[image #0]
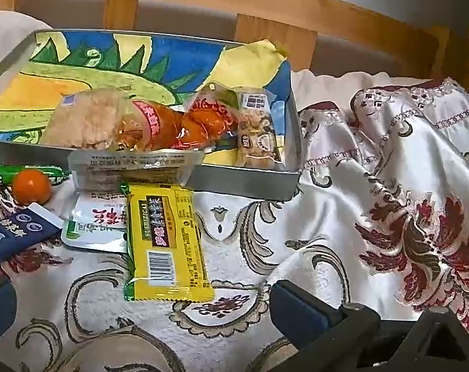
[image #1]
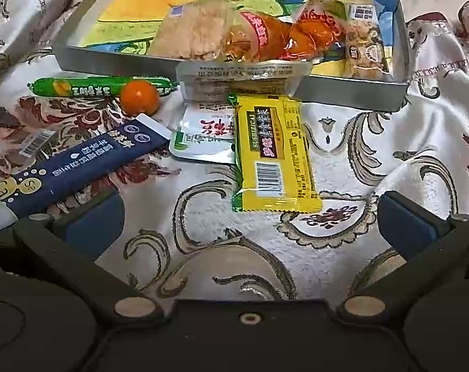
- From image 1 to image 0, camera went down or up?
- up
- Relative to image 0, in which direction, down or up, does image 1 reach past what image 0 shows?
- down
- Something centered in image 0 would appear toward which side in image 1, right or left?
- right
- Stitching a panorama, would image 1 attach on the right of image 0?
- no
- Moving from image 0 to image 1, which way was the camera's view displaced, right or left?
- left
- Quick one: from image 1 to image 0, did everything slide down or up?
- down
